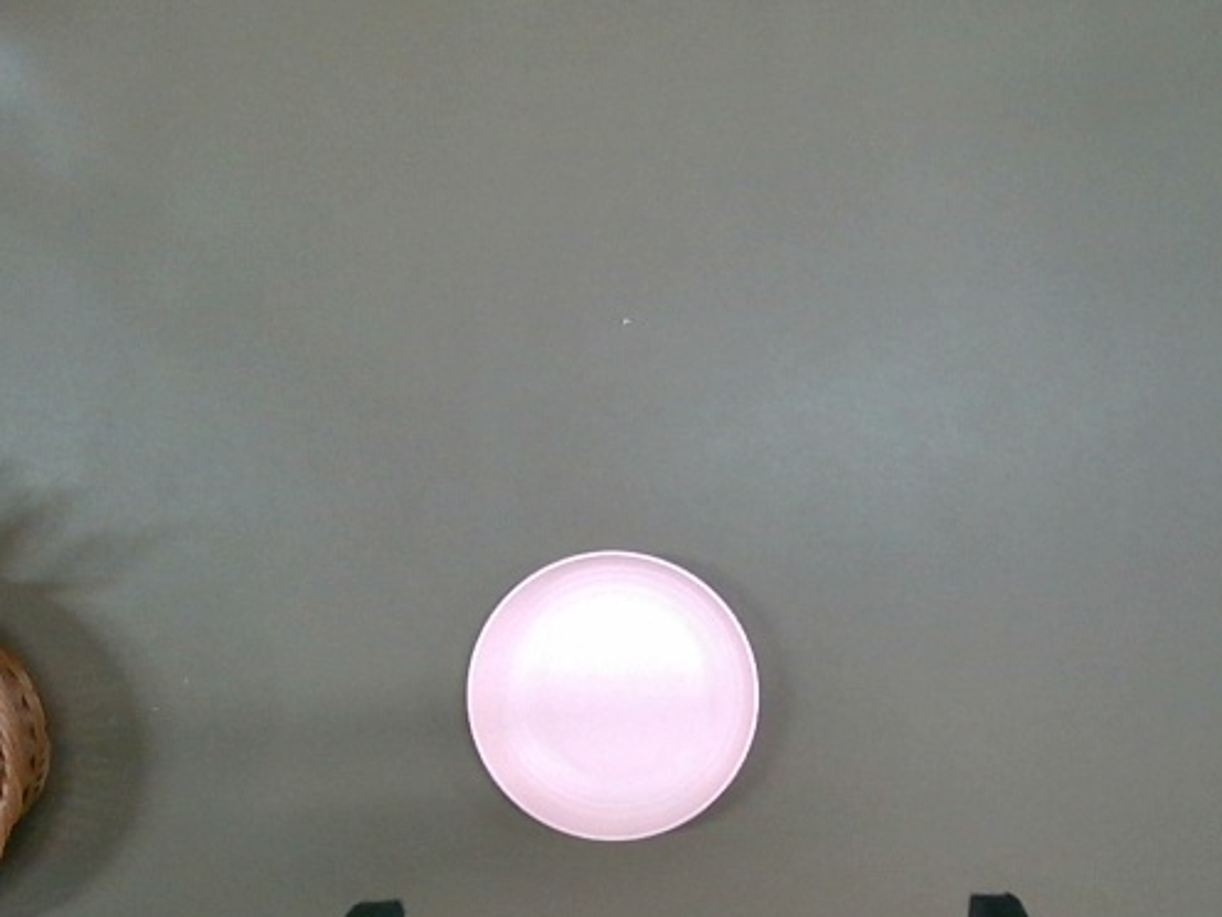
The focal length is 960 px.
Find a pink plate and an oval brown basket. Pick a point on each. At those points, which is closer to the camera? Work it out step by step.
Pink plate: pixel (612, 676), depth ~ 66.0 cm
Oval brown basket: pixel (3, 701), depth ~ 59.8 cm
Comparison: 59.8 < 66.0
Closer to the camera: oval brown basket
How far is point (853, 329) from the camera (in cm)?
66.3
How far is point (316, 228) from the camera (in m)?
0.656
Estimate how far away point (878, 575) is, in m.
0.669
